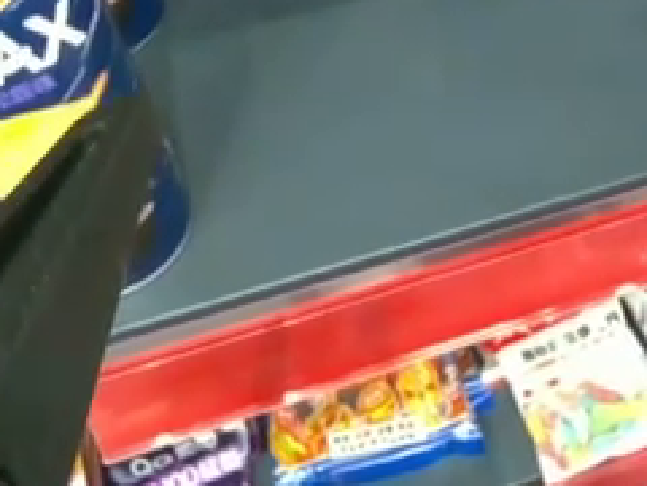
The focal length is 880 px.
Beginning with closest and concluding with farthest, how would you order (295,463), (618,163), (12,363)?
(12,363) → (618,163) → (295,463)

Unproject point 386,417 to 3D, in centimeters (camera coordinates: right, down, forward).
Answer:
(5.1, 13.4, 70.0)

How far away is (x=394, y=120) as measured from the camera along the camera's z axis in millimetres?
374

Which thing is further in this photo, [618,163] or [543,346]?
[543,346]

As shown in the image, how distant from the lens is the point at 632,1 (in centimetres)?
39.7

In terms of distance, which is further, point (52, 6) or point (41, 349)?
point (52, 6)

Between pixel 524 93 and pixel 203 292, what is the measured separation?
0.520 ft

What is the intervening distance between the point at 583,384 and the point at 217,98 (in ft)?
1.45

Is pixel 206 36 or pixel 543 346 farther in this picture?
pixel 543 346

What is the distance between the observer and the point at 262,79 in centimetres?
39.5

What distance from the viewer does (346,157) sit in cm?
36.6

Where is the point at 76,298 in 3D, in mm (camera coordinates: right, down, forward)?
(-27, 6, 105)

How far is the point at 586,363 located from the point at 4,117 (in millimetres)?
556

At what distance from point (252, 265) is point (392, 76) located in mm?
108

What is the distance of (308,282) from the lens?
338 millimetres

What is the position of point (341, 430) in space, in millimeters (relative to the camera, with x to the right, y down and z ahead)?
(16, 142, 698)

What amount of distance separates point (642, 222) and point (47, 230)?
0.29 m

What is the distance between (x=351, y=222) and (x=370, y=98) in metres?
0.07

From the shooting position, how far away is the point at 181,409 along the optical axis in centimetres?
34.6

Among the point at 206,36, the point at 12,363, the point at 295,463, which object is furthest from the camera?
the point at 295,463

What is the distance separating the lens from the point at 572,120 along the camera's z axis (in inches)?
14.33

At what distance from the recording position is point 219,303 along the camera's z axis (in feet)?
1.11

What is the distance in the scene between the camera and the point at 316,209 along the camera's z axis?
355 millimetres
